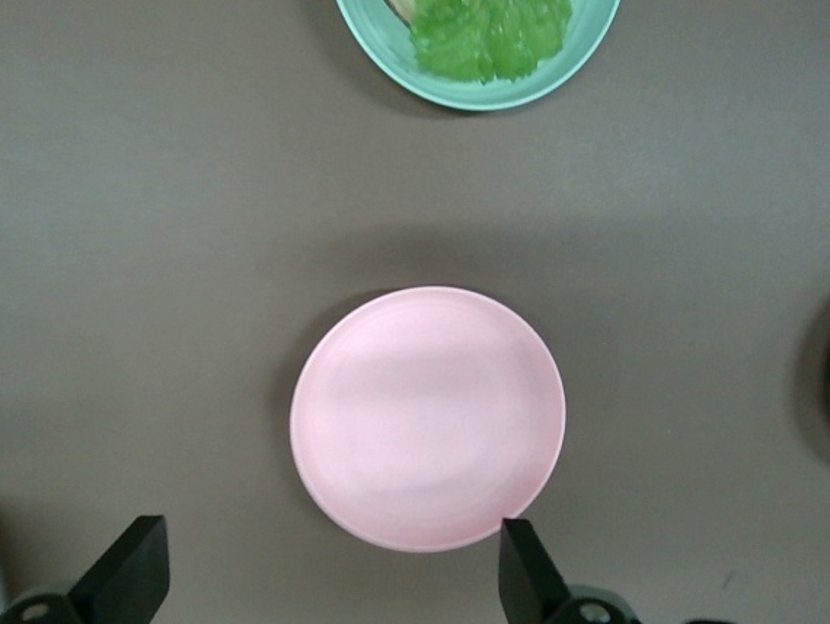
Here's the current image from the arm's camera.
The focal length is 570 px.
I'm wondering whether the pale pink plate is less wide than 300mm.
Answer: Yes
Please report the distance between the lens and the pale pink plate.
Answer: Its depth is about 428mm.
